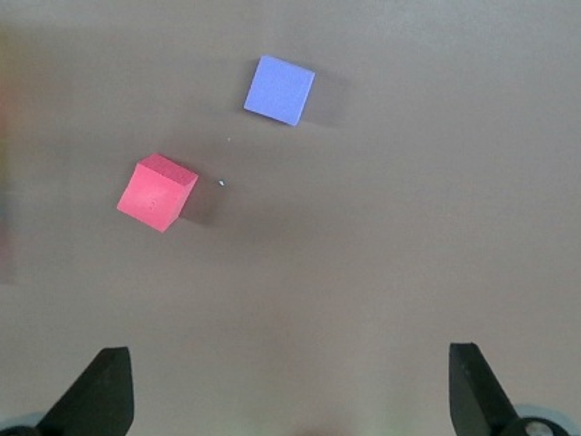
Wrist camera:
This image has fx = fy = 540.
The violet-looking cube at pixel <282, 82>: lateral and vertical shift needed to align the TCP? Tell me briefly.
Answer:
Just 3.3 cm to the left and 9.2 cm up.
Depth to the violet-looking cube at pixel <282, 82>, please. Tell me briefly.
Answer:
Around 57.9 cm.
